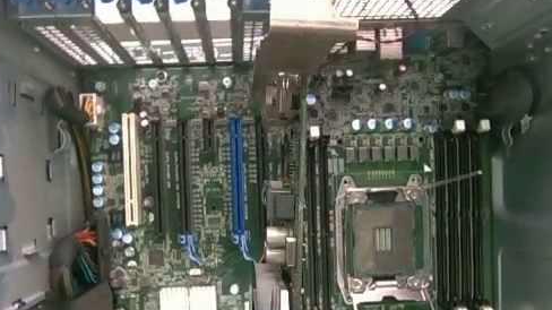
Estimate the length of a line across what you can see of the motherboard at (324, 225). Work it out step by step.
Physical size ≈ 30.3 cm
Edges: (110, 233), (489, 220)
Size in the image = √((489 − 110)² + (233 − 220)²) = 379 px
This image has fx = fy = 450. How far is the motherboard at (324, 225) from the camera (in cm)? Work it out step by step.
Distance from the camera = focal length × physical size / size in the image = 450 × 30.3 / 379 = 36.0 cm
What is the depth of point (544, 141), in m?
0.29
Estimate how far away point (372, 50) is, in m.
0.33
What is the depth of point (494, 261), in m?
0.36
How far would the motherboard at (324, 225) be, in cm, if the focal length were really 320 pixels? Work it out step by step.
Distance from the camera = focal length × physical size / size in the image = 320 × 30.3 / 379 = 25.6 cm
